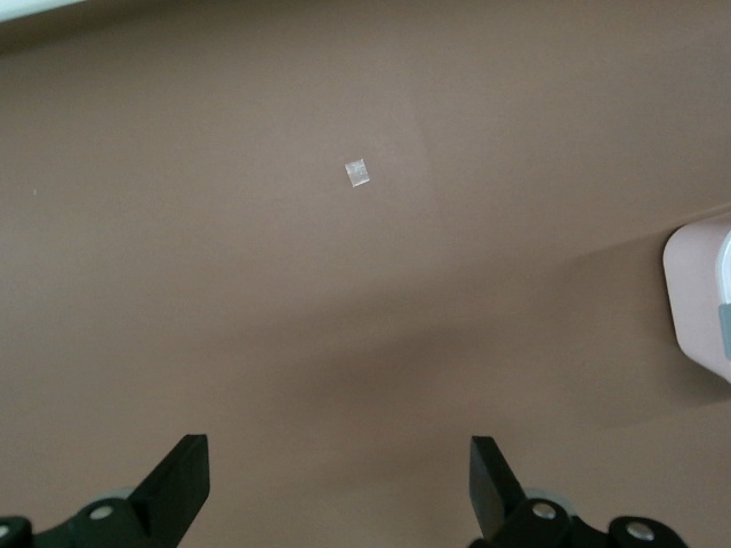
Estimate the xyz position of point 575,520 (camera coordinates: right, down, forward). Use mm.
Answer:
(49, 58, 105)

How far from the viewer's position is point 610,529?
99 mm

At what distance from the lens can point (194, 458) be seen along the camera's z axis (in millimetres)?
140

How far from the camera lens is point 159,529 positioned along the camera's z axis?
11.3 cm

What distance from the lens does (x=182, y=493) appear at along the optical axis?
13.1 cm

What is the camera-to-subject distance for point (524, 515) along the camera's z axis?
0.103m

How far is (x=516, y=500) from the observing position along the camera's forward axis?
4.43 inches

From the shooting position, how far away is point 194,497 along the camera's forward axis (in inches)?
5.49

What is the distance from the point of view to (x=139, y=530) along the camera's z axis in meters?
0.094

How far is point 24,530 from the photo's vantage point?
9.7cm
